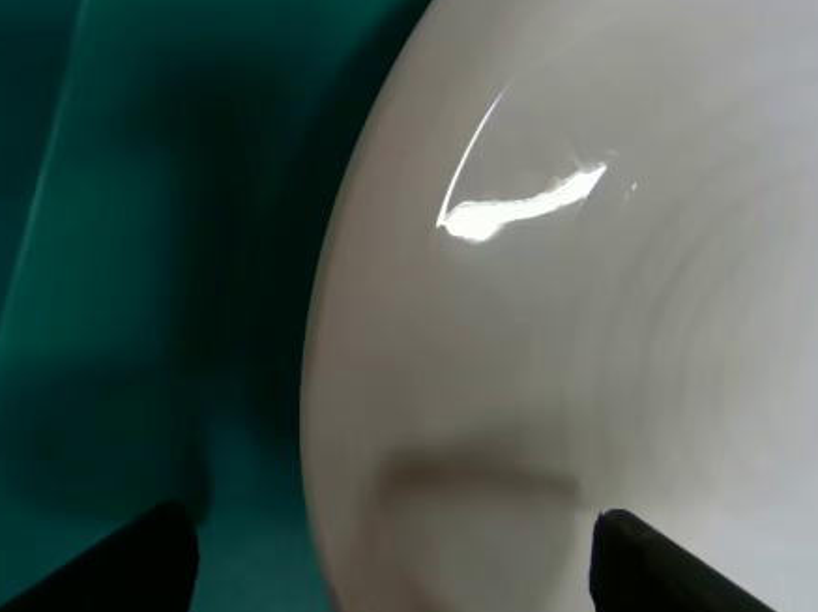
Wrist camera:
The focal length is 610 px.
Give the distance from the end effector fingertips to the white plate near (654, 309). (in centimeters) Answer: 5.5 cm
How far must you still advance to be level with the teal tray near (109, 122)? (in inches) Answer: 0.9 in
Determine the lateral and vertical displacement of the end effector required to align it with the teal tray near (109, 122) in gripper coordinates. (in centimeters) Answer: Left 4.1 cm and up 5.9 cm
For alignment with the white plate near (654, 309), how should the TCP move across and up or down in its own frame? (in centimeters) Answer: Right 4.3 cm and up 3.1 cm
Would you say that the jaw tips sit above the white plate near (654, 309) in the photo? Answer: No
